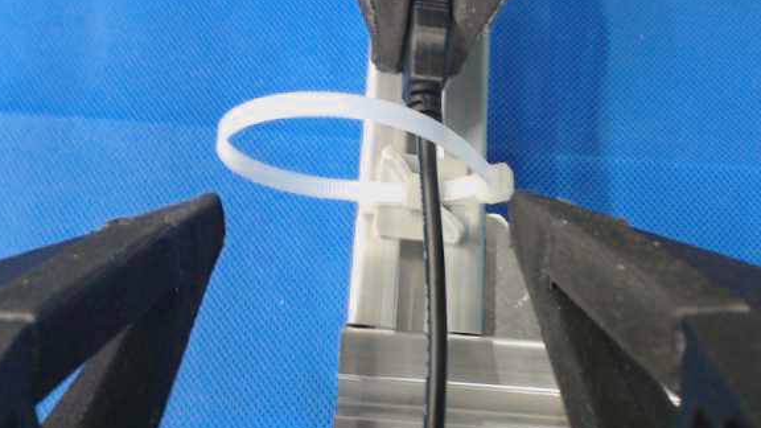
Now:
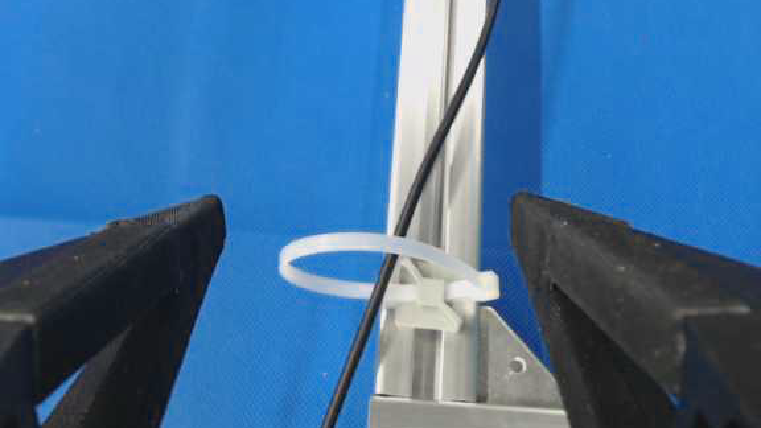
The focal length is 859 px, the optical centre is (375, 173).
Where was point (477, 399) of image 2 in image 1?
[482, 331]
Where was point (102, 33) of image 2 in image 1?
out of view
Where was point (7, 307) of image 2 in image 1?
on the gripper
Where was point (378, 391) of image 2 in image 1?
[352, 321]
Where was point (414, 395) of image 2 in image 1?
[399, 326]
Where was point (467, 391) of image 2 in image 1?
[468, 320]
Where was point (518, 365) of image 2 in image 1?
hidden
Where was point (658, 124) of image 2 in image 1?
out of view
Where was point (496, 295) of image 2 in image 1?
[509, 195]
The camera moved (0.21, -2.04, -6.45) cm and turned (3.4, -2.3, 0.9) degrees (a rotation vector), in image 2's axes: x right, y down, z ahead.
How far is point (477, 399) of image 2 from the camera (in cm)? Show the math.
Same point in image 1: (482, 331)
Lens distortion: small
Corrected for the turn = (482, 331) rotated by (-3.4, 2.3, -0.9) degrees = (522, 383)
Shift in x = 522 − 477 = 45 px
Pixels from centre = 522 − 375 = 147 px
Depth = (focal length × move right − pixels from centre × move ahead) / shift = (859 × 0.21 − 147 × (-6.45)) / 45 = (180.39 − (-948.15)) / 45 = 1128.54 / 45 = 25.1 cm
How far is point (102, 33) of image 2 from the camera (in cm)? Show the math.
Same point in image 1: out of view, so can't triangulate
Estimated depth ≈ 34.6 cm
